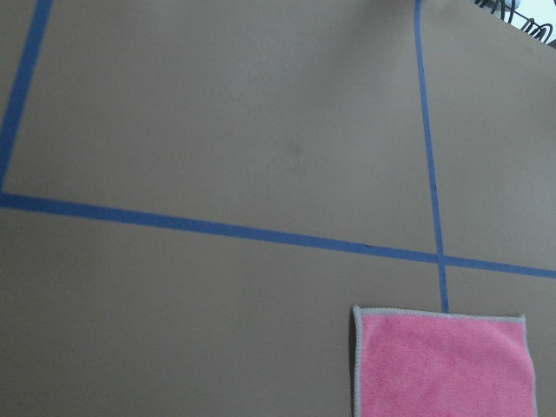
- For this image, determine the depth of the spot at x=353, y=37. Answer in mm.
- Looks like 453 mm.
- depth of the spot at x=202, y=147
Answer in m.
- Roughly 0.333 m.
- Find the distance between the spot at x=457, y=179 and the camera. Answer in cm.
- It's about 47.8 cm away.
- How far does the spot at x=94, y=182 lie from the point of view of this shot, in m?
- Looks like 0.287 m.
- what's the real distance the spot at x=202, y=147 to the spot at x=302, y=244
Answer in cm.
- I get 12.0 cm.
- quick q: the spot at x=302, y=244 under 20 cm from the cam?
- no
